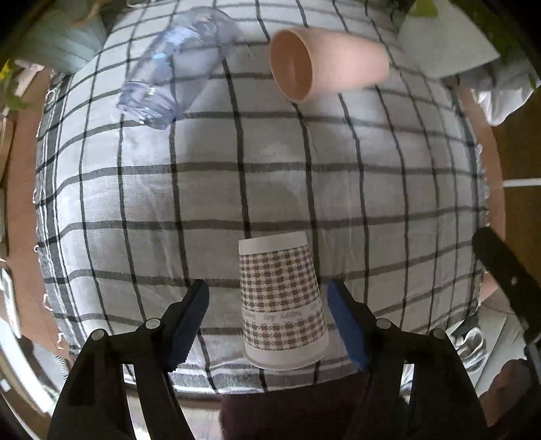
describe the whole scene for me A black gripper is reaching over a table covered with a white cloth with dark grid lines. A patterned cup is between the gripper's fingers, and a clear bluish cup and a peach-pink cup lie on their sides further back. There is some greenery around the top corners.
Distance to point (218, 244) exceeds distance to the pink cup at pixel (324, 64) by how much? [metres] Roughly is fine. 0.07
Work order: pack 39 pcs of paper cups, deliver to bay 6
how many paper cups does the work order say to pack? It says to pack 39 pcs.
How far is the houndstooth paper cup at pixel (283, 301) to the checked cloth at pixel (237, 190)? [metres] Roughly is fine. 0.10
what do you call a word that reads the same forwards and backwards a palindrome
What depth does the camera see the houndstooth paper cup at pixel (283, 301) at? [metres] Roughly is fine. 0.13
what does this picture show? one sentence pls It's a view from above of a black gripper at a patterned cup on a grid-patterned cloth, with two other cups lying nearby.
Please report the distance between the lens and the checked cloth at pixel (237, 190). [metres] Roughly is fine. 0.18
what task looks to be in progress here The gripper seems to be picking up or setting down a patterned cup.
